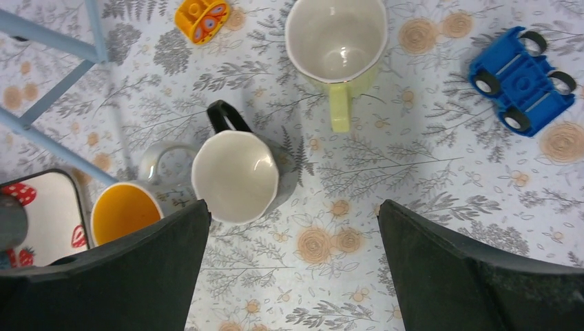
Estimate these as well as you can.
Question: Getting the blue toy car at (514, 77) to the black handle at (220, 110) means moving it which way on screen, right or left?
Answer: Left.

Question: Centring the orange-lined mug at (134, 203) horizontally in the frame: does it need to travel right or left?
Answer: Right.

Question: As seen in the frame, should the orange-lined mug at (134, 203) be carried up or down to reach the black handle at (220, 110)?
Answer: Up.

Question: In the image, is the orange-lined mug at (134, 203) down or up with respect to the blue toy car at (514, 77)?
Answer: Down.

